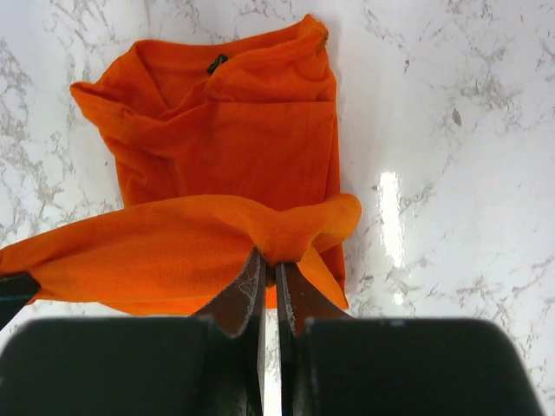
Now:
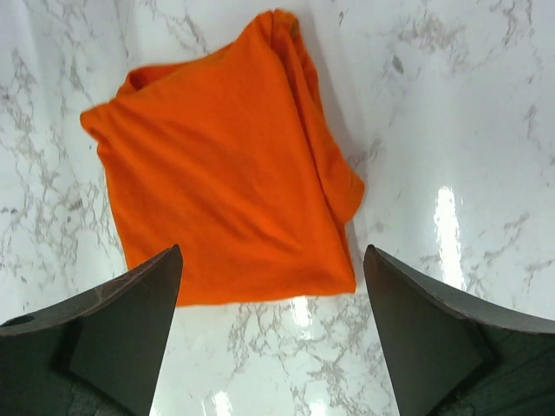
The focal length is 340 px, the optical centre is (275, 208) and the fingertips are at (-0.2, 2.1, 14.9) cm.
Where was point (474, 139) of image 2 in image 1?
[518, 192]
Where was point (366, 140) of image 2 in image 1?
[419, 184]
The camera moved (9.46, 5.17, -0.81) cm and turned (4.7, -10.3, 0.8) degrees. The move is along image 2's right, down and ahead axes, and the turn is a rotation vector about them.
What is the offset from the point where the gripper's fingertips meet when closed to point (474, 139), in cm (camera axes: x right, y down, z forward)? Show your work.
In image 1: (518, 192)
Lens distortion: small
With the camera's turn undone = (518, 192) rotated by (-4.7, 10.3, -0.8) degrees = (625, 215)
Parallax in x = 625 - 474 = 151 px
Pixels from centre = 625 - 275 = 350 px
Depth = (focal length × move right - pixels from centre × move ahead) / parallax = (340 × 9.46 - 350 × (-0.81)) / 151 = (3216.4 - (-283.5)) / 151 = 3499.9 / 151 = 23.2 cm
Right of the camera ≈ 13.7 cm
Down from the camera ≈ -4.8 cm
From the fingertips = (right, down, depth) - fingertips = (13.7, -4.8, 23.2) - (-0.2, 2.1, 14.9) = (13.9, -6.9, 8.3) cm
Is that point where the fingertips would close? no
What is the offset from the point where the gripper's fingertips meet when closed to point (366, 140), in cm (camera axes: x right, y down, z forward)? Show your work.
In image 1: (419, 184)
Lens distortion: small
With the camera's turn undone = (419, 184) rotated by (-4.7, 10.3, -0.8) degrees = (497, 208)
Parallax in x = 497 - 366 = 131 px
Pixels from centre = 497 - 275 = 222 px
Depth = (focal length × move right - pixels from centre × move ahead) / parallax = (340 × 9.46 - 222 × (-0.81)) / 131 = (3216.4 - (-179.82)) / 131 = 3396.22 / 131 = 25.9 cm
Right of the camera = (x - centre x) × depth / focal length = (366 - 275) × 25.9 / 340 = 6.9 cm
Down from the camera = (y - centre y) × depth / focal length = (140 - 208) × 25.9 / 340 = -5.2 cm
From the fingertips = (right, down, depth) - fingertips = (6.9, -5.2, 25.9) - (-0.2, 2.1, 14.9) = (7.1, -7.3, 11.0) cm
Is that point where the fingertips would close? no
